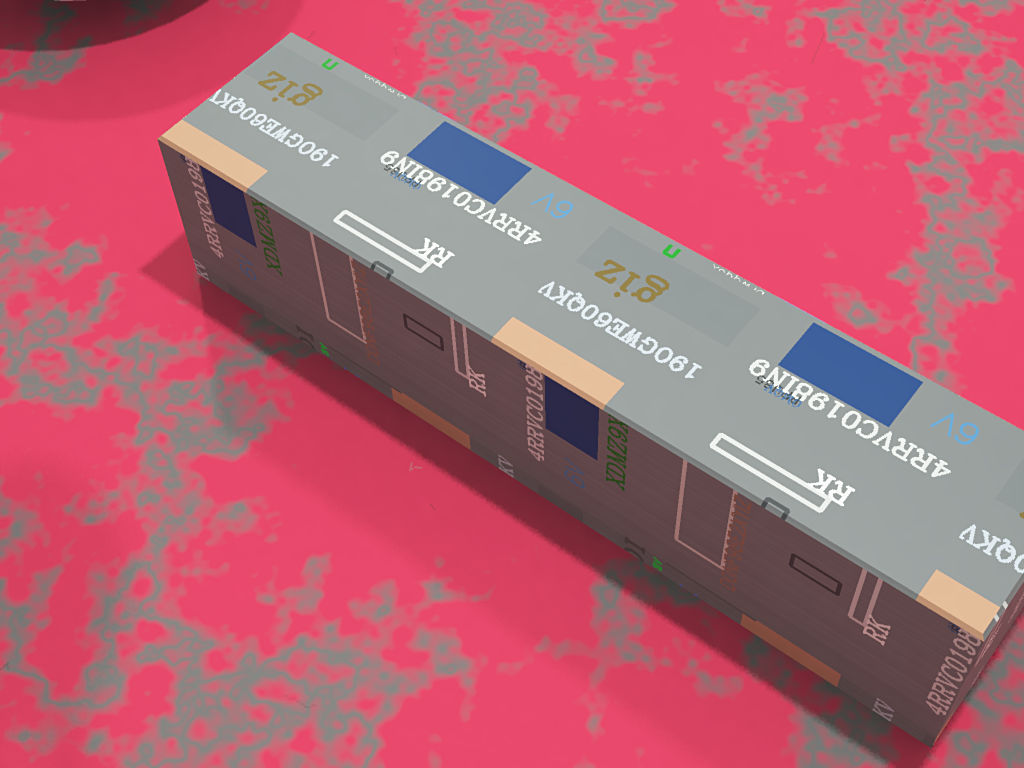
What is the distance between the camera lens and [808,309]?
0.358 metres

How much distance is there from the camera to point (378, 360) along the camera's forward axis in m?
0.335

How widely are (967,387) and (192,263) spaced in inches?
7.29

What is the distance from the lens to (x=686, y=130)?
0.393m

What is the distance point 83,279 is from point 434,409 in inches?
3.89

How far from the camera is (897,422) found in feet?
0.923

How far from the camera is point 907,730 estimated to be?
29.4 centimetres

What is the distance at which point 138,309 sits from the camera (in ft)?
1.192

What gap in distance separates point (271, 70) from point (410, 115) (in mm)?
35

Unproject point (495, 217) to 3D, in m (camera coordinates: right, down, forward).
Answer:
(-0.003, -0.034, 0.314)

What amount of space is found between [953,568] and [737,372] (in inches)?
2.14

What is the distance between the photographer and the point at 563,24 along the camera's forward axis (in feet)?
1.373

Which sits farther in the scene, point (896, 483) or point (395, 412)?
point (395, 412)

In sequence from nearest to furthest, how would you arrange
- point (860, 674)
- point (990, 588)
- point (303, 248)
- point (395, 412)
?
1. point (990, 588)
2. point (860, 674)
3. point (303, 248)
4. point (395, 412)

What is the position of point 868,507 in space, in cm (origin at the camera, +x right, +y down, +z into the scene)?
(6.3, 2.2, 27.1)

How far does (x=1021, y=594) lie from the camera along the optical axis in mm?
278

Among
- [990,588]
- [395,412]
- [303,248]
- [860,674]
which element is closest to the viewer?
[990,588]

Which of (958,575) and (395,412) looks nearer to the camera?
(958,575)

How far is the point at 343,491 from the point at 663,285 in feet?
0.278

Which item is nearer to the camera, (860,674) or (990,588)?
(990,588)

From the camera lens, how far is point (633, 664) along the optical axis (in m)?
0.306

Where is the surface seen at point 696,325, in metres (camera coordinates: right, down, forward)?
(0.036, -0.011, 0.296)

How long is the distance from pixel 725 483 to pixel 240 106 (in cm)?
14.0
